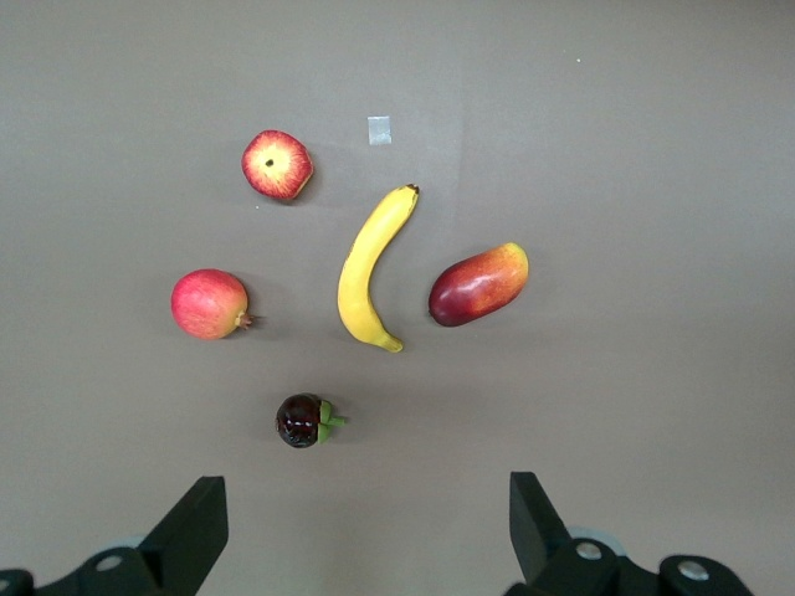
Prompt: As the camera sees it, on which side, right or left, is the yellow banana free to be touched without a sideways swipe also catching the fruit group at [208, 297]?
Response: Right.

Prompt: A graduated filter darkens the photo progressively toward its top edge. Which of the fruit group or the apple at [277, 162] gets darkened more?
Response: The apple.

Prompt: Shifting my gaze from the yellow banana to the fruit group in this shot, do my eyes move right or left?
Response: Left.

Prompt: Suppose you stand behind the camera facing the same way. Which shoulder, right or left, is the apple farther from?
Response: Right.

